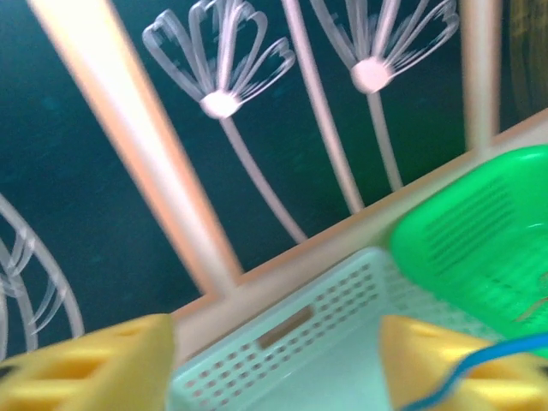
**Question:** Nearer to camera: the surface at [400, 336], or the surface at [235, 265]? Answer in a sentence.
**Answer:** The closer one is the surface at [400, 336].

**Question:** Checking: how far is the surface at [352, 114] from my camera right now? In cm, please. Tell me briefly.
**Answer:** 32.8 cm, roughly.

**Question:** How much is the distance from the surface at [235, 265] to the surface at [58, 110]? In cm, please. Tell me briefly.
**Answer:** 20.1 cm

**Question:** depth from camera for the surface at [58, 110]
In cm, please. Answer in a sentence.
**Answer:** The surface at [58, 110] sits about 23.9 cm away.

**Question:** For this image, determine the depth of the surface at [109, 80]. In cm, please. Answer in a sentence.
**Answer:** I'd estimate 24.4 cm.

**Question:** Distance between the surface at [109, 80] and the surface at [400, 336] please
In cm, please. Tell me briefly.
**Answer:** ~25.2 cm

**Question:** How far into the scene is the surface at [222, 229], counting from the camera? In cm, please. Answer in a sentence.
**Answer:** The surface at [222, 229] sits about 32.2 cm away.

